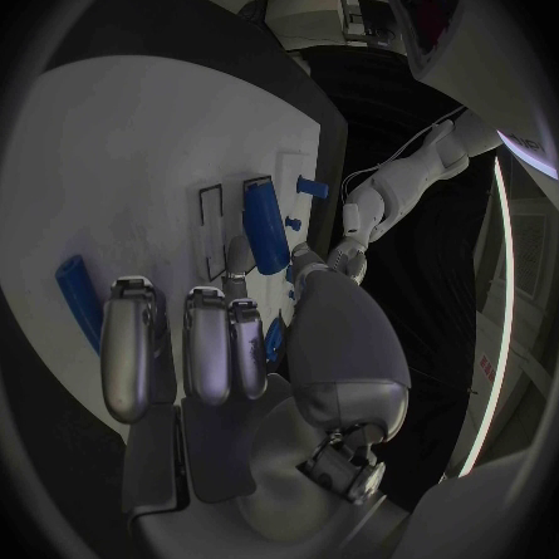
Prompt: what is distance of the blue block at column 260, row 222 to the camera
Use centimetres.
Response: 12.2 cm

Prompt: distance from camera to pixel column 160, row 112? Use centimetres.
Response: 6.0 cm

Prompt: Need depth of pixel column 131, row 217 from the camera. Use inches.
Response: 2.6 in

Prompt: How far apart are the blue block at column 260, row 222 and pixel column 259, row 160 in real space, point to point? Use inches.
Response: 2.5 in

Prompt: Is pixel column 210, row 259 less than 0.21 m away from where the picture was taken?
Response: yes

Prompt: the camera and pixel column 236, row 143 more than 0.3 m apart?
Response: no

